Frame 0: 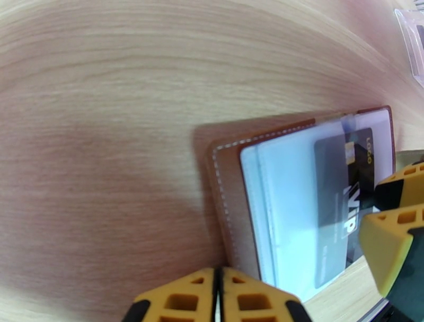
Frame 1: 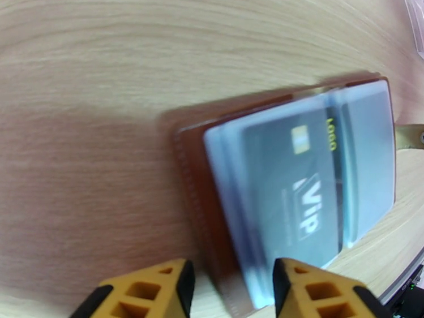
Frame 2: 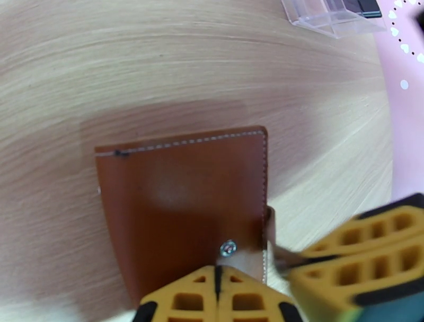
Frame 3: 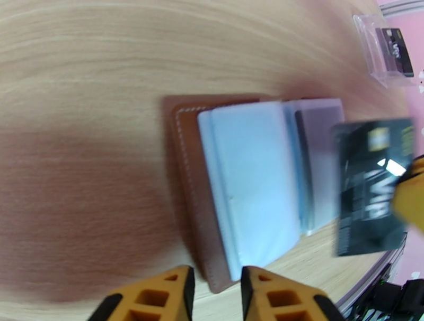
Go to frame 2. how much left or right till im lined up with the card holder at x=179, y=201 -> Roughly 1.5 centimetres left for the card holder at x=179, y=201.
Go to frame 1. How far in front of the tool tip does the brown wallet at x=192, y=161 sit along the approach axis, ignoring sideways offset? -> I'd say 1.5 centimetres.
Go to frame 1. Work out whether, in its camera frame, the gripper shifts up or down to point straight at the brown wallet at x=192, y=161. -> In the picture, up.
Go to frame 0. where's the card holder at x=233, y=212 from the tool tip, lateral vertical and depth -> The move is 0.5 centimetres right, 3.0 centimetres up and 0.9 centimetres forward.
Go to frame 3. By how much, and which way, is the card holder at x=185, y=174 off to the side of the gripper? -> About 1.5 centimetres left, I think.
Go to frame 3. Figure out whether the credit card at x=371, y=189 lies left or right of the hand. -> I'd say right.
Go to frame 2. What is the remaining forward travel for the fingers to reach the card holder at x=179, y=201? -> Approx. 0.8 centimetres.
